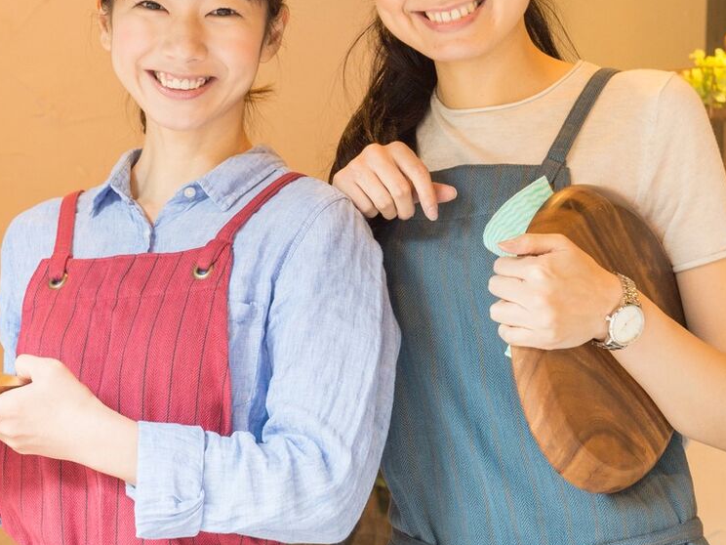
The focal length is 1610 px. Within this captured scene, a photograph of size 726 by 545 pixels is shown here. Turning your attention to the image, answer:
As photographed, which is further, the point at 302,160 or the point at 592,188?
the point at 302,160

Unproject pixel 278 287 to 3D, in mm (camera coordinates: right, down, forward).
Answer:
(-68, 12, 1293)

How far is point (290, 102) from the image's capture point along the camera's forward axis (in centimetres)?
368

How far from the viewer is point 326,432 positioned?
1.22 m

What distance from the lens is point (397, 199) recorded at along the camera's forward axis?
135 cm

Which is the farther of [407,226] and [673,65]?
[673,65]

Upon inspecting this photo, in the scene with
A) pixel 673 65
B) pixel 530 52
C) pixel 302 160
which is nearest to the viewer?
pixel 530 52

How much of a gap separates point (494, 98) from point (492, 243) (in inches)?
10.0

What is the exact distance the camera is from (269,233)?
4.32 ft

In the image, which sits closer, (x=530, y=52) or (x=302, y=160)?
(x=530, y=52)

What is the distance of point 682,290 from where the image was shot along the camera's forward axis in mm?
1372

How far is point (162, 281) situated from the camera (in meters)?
1.32

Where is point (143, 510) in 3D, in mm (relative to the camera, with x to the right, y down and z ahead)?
(-163, 177, 1185)

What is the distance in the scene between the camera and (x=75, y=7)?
3.37 m

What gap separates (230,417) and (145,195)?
257 mm

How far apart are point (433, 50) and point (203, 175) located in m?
0.23

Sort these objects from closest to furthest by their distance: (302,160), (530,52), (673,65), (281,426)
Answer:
(281,426), (530,52), (673,65), (302,160)

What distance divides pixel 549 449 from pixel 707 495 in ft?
5.21

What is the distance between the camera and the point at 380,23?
4.90 ft

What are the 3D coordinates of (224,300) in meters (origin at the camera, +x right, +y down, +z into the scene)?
(-0.11, 0.02, 1.30)

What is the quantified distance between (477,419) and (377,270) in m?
0.15

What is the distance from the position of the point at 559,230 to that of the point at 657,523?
26 centimetres

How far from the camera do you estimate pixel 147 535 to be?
1.20m
